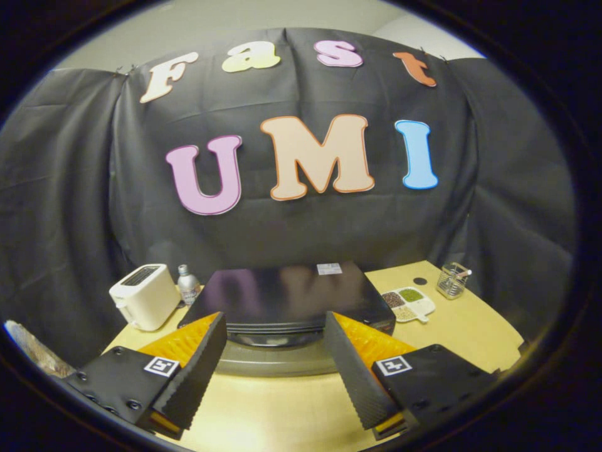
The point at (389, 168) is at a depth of 65.9cm.
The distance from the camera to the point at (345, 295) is 30.9cm.
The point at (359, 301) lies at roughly 29.2cm from the camera.
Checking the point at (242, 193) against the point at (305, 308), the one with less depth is the point at (305, 308).
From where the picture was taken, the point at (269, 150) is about 61.3cm away.
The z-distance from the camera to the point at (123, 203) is 60.6cm.
